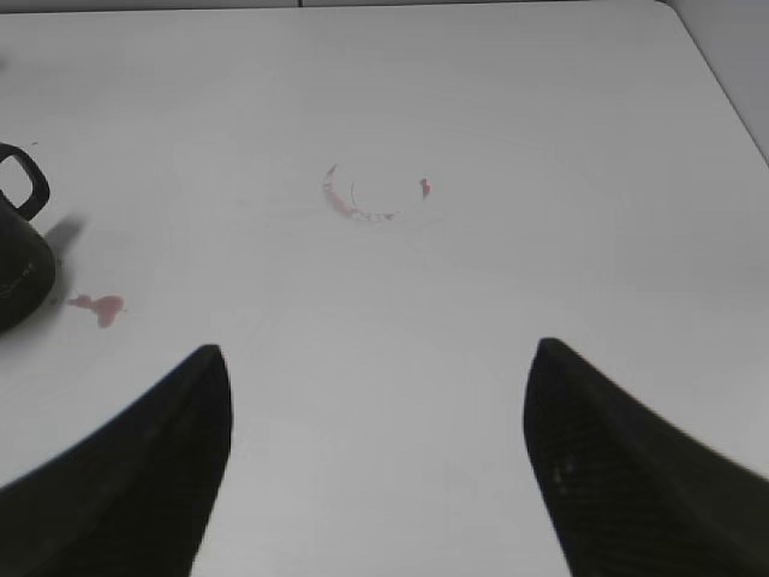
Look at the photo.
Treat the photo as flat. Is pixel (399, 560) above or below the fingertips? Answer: below
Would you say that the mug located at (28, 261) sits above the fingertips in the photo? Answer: yes
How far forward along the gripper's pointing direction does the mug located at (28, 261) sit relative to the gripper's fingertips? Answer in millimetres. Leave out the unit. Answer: 247
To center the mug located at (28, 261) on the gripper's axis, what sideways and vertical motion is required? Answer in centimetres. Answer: left 21.7, then down 7.8
